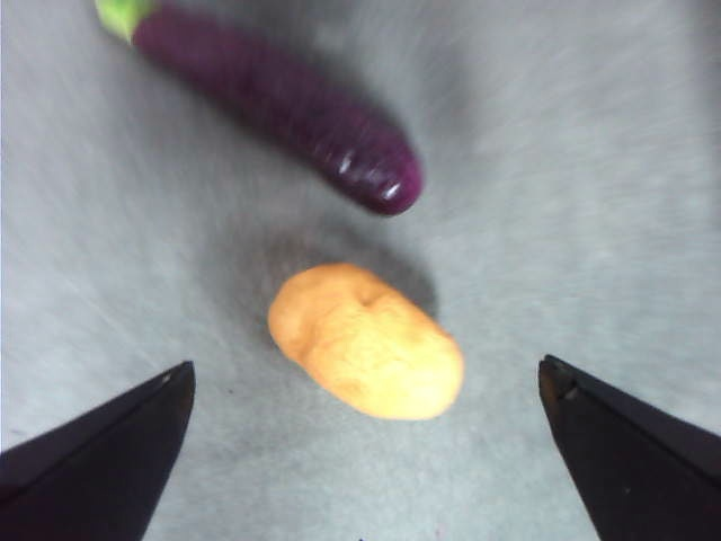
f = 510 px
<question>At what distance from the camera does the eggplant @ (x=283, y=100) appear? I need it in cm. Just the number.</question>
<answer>22.5</answer>
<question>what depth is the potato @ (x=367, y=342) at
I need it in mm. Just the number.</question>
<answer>214</answer>
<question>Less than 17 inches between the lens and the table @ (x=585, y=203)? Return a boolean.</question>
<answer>true</answer>
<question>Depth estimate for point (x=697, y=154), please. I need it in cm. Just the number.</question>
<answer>29.4</answer>
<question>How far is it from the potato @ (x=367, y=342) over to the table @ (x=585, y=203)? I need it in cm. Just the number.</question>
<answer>15.6</answer>
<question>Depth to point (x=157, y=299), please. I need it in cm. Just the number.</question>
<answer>25.5</answer>
